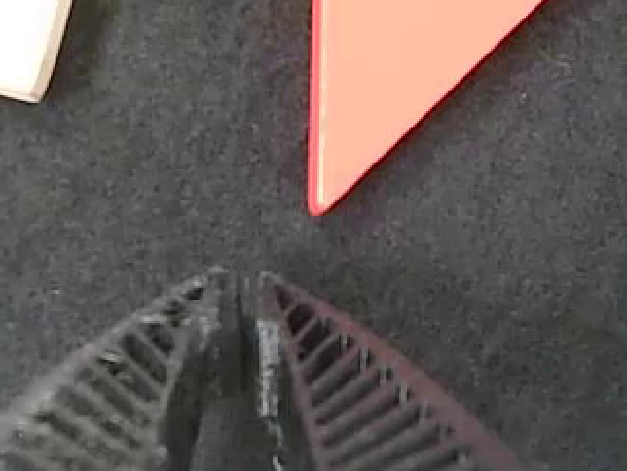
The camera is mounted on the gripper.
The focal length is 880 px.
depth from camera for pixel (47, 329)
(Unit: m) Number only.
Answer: 0.130
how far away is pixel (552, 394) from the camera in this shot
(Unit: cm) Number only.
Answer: 13.9
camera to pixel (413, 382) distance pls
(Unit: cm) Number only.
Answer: 10.3
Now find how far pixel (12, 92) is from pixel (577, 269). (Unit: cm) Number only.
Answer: 9.1
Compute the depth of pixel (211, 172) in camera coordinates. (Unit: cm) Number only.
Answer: 13.5
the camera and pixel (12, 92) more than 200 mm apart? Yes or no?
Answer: no
